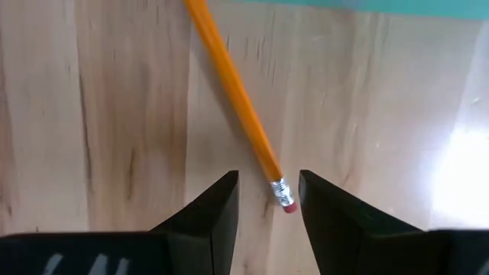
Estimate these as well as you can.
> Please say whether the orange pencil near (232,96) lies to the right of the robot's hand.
No
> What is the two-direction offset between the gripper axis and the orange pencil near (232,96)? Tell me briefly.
Go 18 millimetres to the left and 35 millimetres up.
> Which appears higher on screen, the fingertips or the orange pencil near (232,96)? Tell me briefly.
The orange pencil near (232,96) is higher in the image.
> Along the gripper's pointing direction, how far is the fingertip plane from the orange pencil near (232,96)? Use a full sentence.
The forward offset of the orange pencil near (232,96) from the gripper's fingertips along the approach axis is 10 millimetres.
